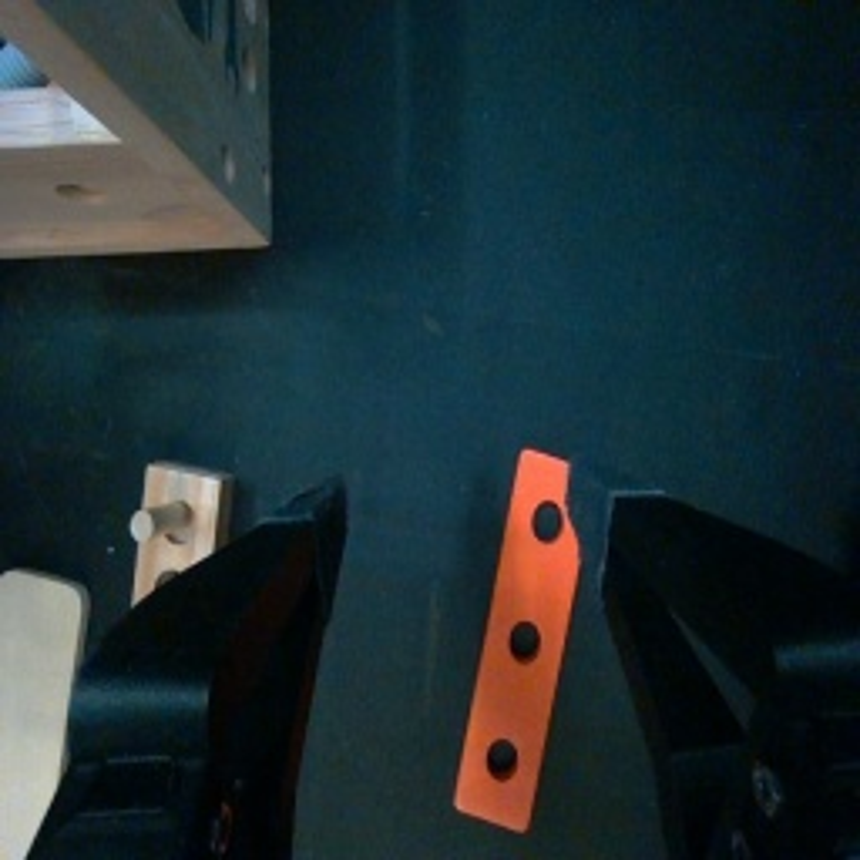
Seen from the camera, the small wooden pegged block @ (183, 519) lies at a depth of 193 millimetres.
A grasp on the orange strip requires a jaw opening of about 27 millimetres.
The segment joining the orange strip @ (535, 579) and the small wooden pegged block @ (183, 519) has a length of 131 millimetres.
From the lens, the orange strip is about 196 millimetres away.
